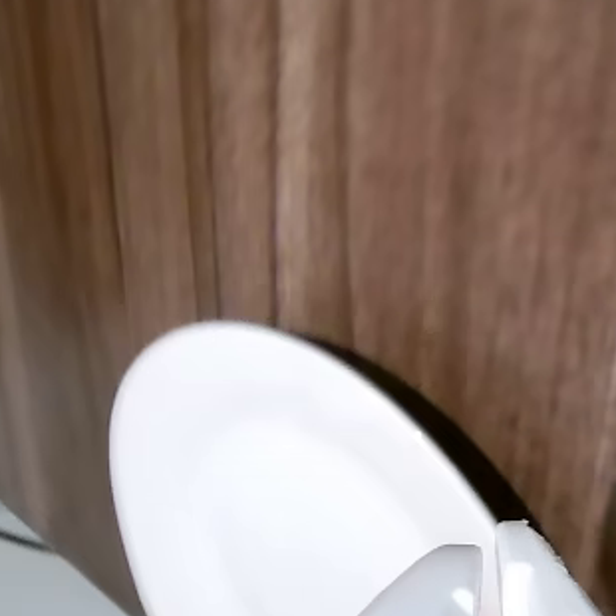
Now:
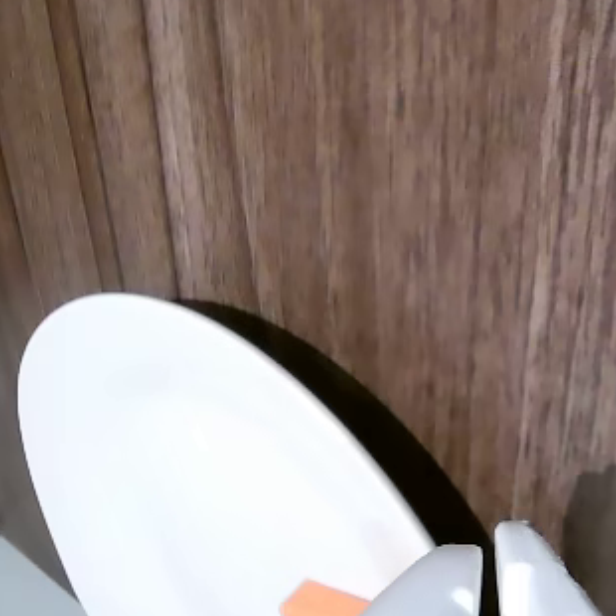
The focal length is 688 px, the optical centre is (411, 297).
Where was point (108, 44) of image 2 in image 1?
[236, 105]
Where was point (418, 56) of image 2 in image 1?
[528, 137]
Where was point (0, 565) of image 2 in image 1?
[46, 576]
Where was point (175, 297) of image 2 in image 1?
[275, 328]
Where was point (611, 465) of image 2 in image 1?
out of view
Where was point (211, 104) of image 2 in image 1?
[329, 162]
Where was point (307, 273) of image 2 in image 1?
[403, 313]
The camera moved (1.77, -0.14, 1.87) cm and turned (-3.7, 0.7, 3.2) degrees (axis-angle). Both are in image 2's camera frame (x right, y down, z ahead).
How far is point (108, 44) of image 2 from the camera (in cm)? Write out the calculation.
In image 1: (236, 105)
Lens distortion: small
With the camera's turn undone = (236, 105) rotated by (3.7, -0.7, -3.2) degrees = (211, 66)
Disparity in x = 211 − 108 = 103 px
Pixels from centre = 211 − 411 = -200 px
Depth = (focal length × move right − pixels from centre × move ahead) ÷ disparity = (688 × 1.77 − (-200) × 1.87) ÷ 103 = (1217.76 − (-374)) ÷ 103 = 1591.76 ÷ 103 = 15.5 cm
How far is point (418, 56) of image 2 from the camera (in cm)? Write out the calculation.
In image 1: (528, 137)
Lens distortion: small
With the camera's turn undone = (528, 137) rotated by (3.7, -0.7, -3.2) degrees = (511, 84)
Disparity in x = 511 − 418 = 93 px
Pixels from centre = 511 − 411 = 100 px
Depth = (focal length × move right − pixels from centre × move ahead) ÷ disparity = (688 × 1.77 − 100 × 1.87) ÷ 93 = (1217.76 − 187) ÷ 93 = 1030.76 ÷ 93 = 11.1 cm
